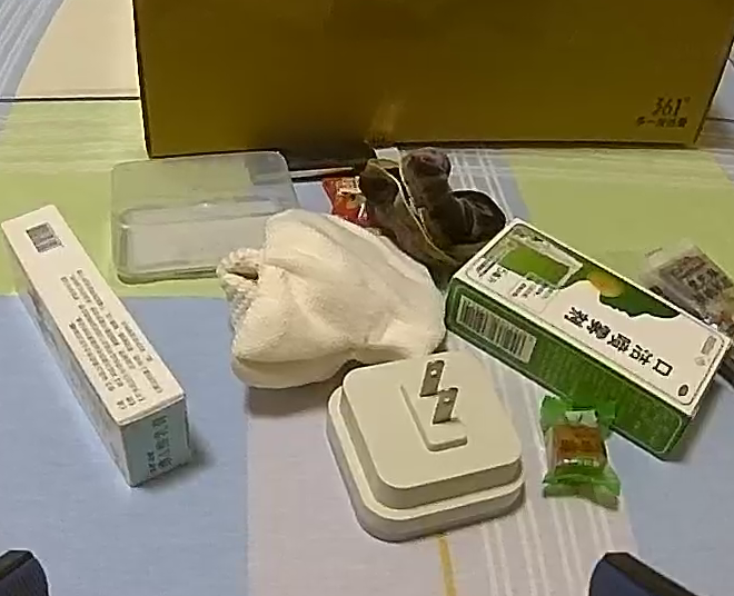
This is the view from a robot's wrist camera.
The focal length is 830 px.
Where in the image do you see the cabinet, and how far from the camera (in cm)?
cabinet not visible

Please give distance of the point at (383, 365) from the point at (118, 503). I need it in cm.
11.0

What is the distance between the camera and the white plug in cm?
28.4

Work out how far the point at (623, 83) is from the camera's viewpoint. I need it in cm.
45.2

